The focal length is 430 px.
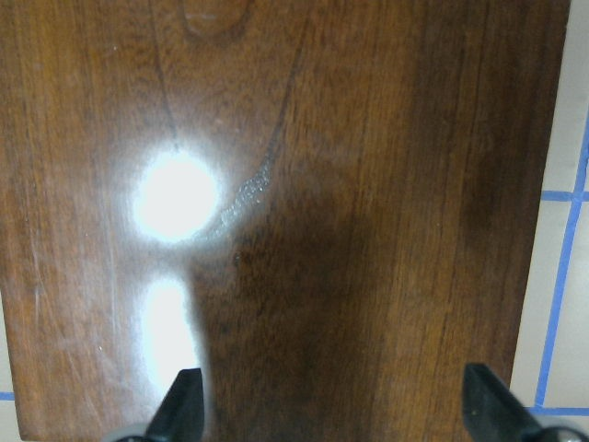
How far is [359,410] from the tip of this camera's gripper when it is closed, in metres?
0.079

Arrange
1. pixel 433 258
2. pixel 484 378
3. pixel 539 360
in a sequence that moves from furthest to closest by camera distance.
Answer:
pixel 539 360
pixel 433 258
pixel 484 378

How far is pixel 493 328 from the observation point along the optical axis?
21.4 centimetres

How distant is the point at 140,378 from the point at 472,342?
170mm

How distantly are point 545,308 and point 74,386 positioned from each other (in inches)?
16.99

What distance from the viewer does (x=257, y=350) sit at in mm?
216

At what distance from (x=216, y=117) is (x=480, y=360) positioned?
0.177 m

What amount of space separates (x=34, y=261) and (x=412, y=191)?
183mm

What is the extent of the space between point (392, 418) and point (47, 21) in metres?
0.250

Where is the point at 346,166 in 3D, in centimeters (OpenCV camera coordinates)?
(2.3, -2.6, 19.6)

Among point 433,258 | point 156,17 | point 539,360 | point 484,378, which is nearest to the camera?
point 484,378

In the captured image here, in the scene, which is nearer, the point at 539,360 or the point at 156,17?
the point at 156,17

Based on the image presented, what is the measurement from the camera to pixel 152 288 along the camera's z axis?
20.8cm

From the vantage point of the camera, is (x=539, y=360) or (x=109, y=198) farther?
(x=539, y=360)

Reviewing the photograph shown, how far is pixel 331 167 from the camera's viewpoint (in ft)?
0.643

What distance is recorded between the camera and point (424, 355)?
0.218m

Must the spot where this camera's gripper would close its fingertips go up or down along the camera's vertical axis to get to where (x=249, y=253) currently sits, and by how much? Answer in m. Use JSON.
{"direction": "up", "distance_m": 0.043}

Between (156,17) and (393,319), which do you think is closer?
(156,17)

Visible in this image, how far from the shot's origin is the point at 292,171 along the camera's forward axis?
196 mm

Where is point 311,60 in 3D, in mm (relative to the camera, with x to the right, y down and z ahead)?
(6, -71, 186)

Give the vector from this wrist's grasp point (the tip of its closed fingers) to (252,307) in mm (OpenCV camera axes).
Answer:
(-34, -16, 51)

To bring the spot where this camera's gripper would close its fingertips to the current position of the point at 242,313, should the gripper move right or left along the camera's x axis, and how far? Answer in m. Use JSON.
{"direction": "left", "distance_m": 0.039}

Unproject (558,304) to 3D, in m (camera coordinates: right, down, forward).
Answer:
(0.269, 0.084, 0.439)

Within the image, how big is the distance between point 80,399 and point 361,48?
0.221 metres

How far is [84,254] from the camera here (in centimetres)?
20.4

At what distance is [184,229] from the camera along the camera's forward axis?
0.202 meters

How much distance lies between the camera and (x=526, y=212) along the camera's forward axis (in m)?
0.201
